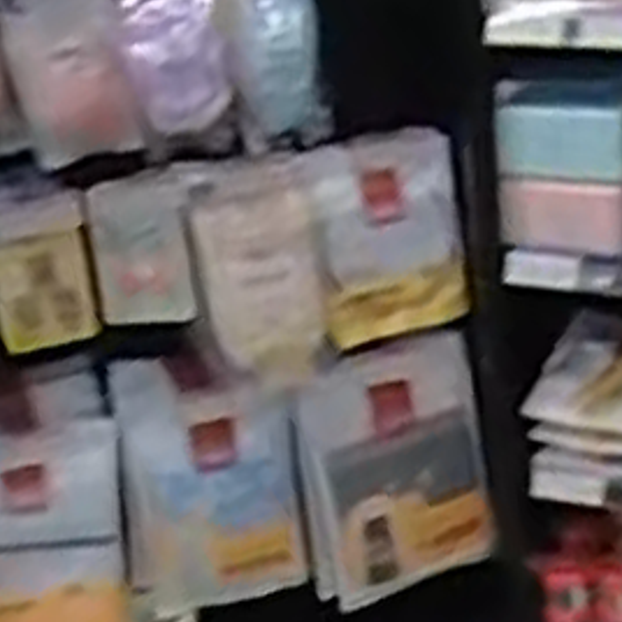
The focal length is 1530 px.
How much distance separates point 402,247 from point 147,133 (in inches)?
13.15

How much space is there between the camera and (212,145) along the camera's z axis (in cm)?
173.2

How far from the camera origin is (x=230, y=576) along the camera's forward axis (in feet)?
6.230

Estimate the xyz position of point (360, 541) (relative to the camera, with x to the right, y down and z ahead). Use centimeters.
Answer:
(6.2, 28.7, 191.3)

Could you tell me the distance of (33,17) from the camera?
166.8cm

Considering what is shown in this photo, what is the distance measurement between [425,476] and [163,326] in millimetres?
374

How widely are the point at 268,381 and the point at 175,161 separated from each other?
0.281 metres

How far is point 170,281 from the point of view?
176.0cm

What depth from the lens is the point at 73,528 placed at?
181.6 centimetres

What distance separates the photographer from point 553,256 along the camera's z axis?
175.8 centimetres

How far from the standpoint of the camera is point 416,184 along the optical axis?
1806 mm

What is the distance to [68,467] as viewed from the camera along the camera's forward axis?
178.7 centimetres

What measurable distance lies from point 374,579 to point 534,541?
0.720ft

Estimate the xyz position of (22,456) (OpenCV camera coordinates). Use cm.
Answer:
(-31.7, 16.0, 174.2)

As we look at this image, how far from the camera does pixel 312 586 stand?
193.6cm

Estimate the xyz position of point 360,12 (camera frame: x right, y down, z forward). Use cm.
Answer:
(5.6, -33.3, 171.1)

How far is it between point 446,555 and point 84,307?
565 mm

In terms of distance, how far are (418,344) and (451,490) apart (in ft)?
0.697
